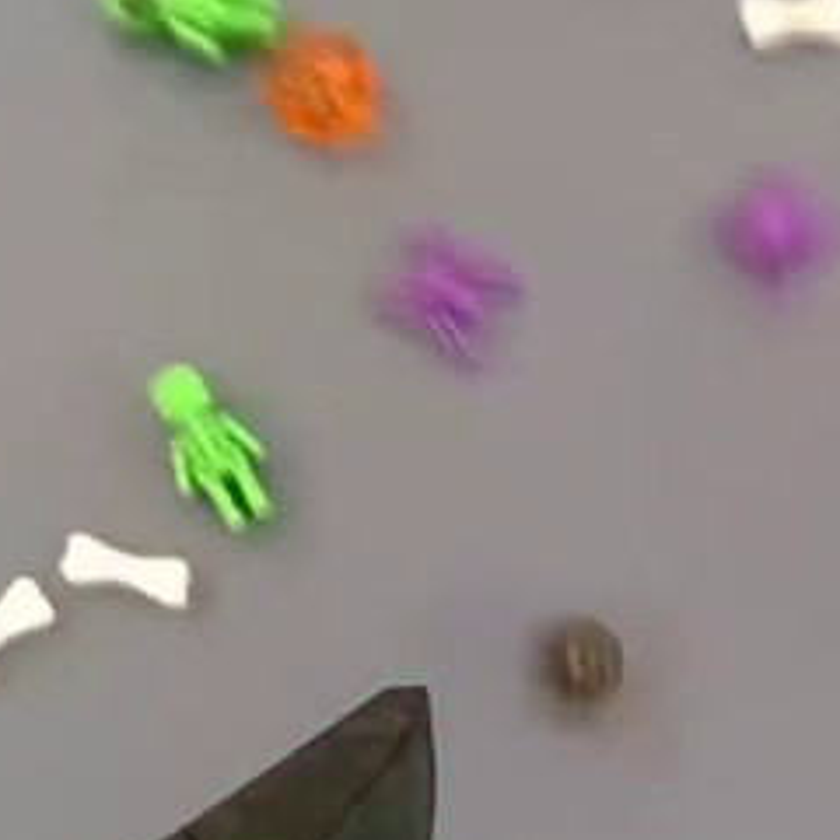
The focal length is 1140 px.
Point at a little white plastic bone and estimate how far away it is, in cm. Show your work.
Pixel: (96, 565)
Edge pixels: (66, 556), (191, 588)
Size in the image = √((191 − 66)² + (588 − 556)²) = 129 px
Actual size ≈ 2.6 cm
Distance from the camera = focal length × actual size / size in the image = 1140 × 2.6 / 129 = 23.0 cm
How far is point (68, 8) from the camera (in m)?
0.243
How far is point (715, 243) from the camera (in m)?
0.256
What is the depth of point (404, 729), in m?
0.094
